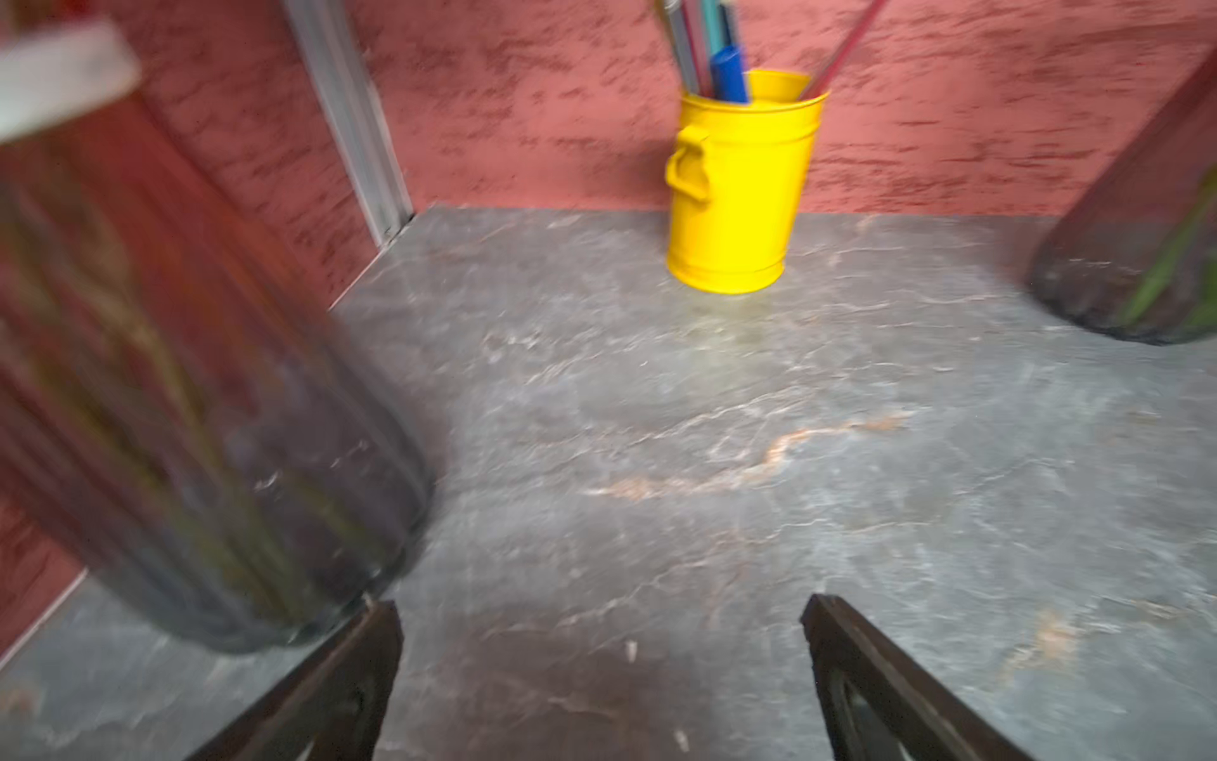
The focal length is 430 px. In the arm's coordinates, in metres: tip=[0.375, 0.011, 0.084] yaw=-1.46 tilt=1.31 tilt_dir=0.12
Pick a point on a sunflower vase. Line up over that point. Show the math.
Sunflower vase: pixel (197, 429)
Going straight down, the gripper lands at: (608, 713)
Offset right in the image ≈ -0.108 m
Offset up in the image ≈ 0.039 m
Image right, in the arm's axes = (cos(yaw), sin(yaw)) = (cos(-1.46), sin(-1.46)) = (0.111, -0.994)
Image up, in the arm's axes = (-sin(yaw), cos(yaw)) = (0.994, 0.111)
Move = offset right × image right + offset up × image up = -0.108 × (0.111, -0.994) + 0.039 × (0.994, 0.111) = (0.027, 0.112) m
Goal = tip + move = (0.375, 0.011) + (0.027, 0.112) = (0.402, 0.123) m
Distance to move = √(0.027² + 0.112²) = 0.115 m
Lined up before moving (within 0.02 m)? 0.115 ≥ 0.02, so no
